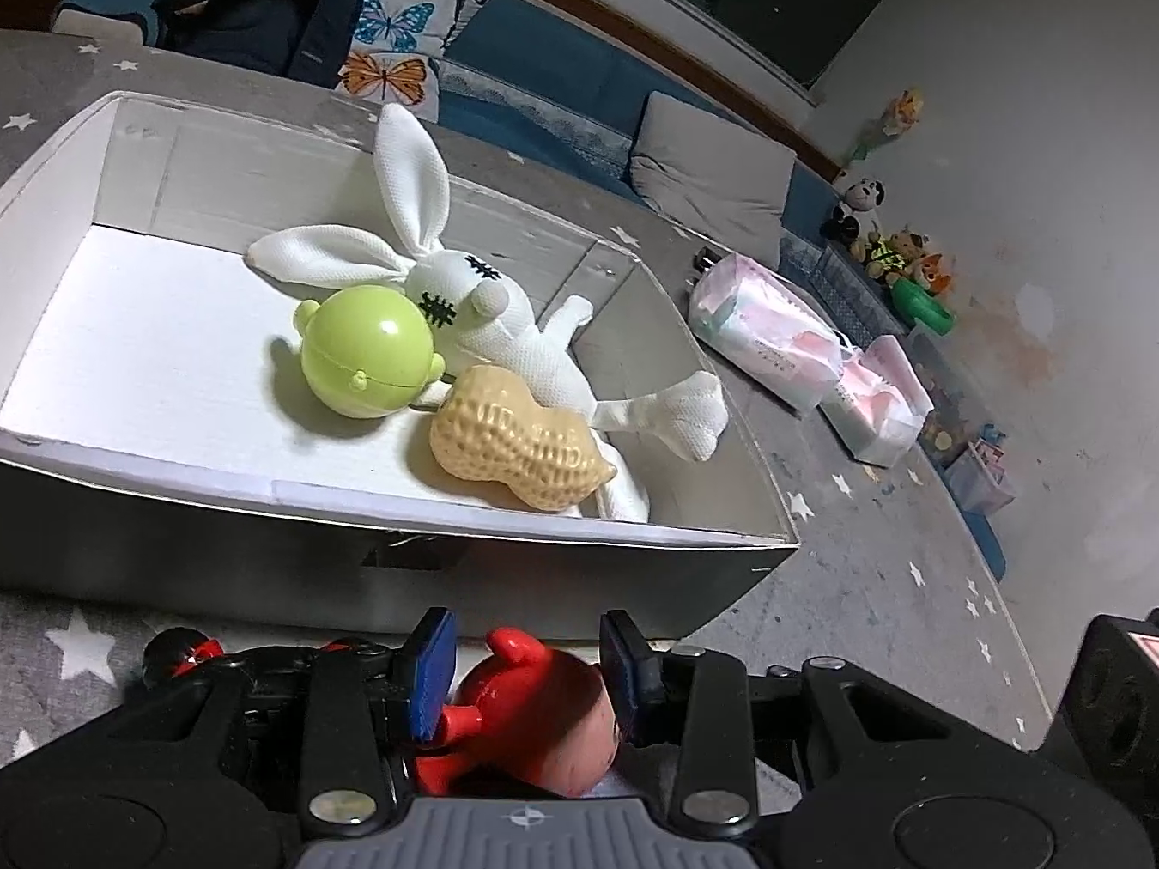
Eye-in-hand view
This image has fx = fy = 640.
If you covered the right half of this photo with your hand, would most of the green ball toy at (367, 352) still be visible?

yes

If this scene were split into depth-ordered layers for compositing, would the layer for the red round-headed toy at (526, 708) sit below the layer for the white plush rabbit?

no

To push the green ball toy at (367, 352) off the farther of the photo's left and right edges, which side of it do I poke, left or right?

left

